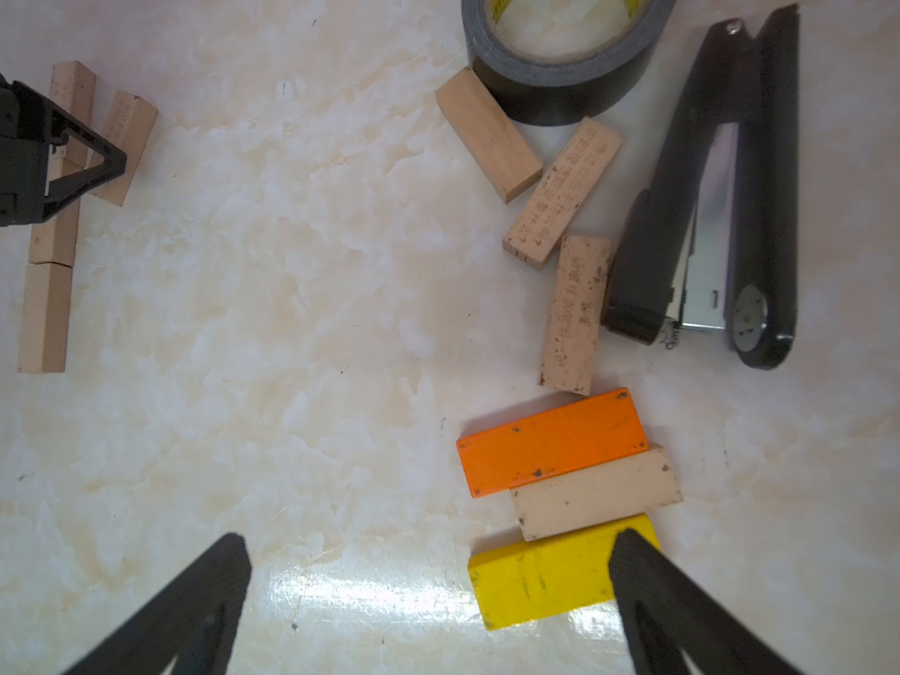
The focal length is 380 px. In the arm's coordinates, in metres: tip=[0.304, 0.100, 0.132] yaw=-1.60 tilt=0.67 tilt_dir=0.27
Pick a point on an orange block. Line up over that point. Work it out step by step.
Orange block: at (549, 442)
Spot straight below the gripper: (471, 478)
Error right in the picture ≈ 0.039 m
Error up in the picture ≈ 0.018 m
Picture right, in the arm's axes = (cos(yaw), sin(yaw)) = (cos(-1.60), sin(-1.60)) = (-0.029, -1.000)
Picture up, in the arm's axes = (-sin(yaw), cos(yaw)) = (1.000, -0.029)
Move = error right × picture right + error up × picture up = 0.039 × (-0.029, -1.000) + 0.018 × (1.000, -0.029) = (0.017, -0.040) m
Goal = tip + move = (0.304, 0.100) + (0.017, -0.040) = (0.321, 0.060) m
Length of the move = √(0.017² + (-0.040)²) = 0.043 m
Lined up to begin with (within 0.02 m)? 0.043 ≥ 0.02, so no
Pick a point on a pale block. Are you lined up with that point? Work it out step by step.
Pale block: at (598, 496)
Spot straight below the gripper: (471, 478)
Error right in the picture ≈ 0.061 m
Error up in the picture ≈ -0.005 m
Picture right, in the arm's axes = (cos(yaw), sin(yaw)) = (cos(-1.60), sin(-1.60)) = (-0.029, -1.000)
Picture up, in the arm's axes = (-sin(yaw), cos(yaw)) = (1.000, -0.029)
Move = error right × picture right + error up × picture up = 0.061 × (-0.029, -1.000) + (-0.005) × (1.000, -0.029) = (-0.007, -0.061) m
Goal = tip + move = (0.304, 0.100) + (-0.007, -0.061) = (0.297, 0.039) m
Length of the move = √((-0.007)² + (-0.061)²) = 0.061 m
Lined up (within 0.02 m)? 0.061 ≥ 0.02, so no
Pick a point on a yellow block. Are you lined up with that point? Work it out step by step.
Yellow block: at (542, 575)
Spot straight below the gripper: (471, 478)
Error right in the picture ≈ 0.033 m
Error up in the picture ≈ -0.041 m
Picture right, in the arm's axes = (cos(yaw), sin(yaw)) = (cos(-1.60), sin(-1.60)) = (-0.029, -1.000)
Picture up, in the arm's axes = (-sin(yaw), cos(yaw)) = (1.000, -0.029)
Move = error right × picture right + error up × picture up = 0.033 × (-0.029, -1.000) + (-0.041) × (1.000, -0.029) = (-0.042, -0.032) m
Goal = tip + move = (0.304, 0.100) + (-0.042, -0.032) = (0.262, 0.068) m
Length of the move = √((-0.042)² + (-0.032)²) = 0.053 m
Lined up (within 0.02 m)? 0.053 ≥ 0.02, so no
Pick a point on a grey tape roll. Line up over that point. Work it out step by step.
Grey tape roll: at (558, 75)
Spot straight below the gripper: (471, 478)
Error right in the picture ≈ 0.049 m
Error up in the picture ≈ 0.190 m
Picture right, in the arm's axes = (cos(yaw), sin(yaw)) = (cos(-1.60), sin(-1.60)) = (-0.029, -1.000)
Picture up, in the arm's axes = (-sin(yaw), cos(yaw)) = (1.000, -0.029)
Move = error right × picture right + error up × picture up = 0.049 × (-0.029, -1.000) + 0.190 × (1.000, -0.029) = (0.189, -0.055) m
Goal = tip + move = (0.304, 0.100) + (0.189, -0.055) = (0.493, 0.045) m
Length of the move = √(0.189² + (-0.055)²) = 0.197 m
Lined up to begin with (within 0.02 m)? 0.197 ≥ 0.02, so no
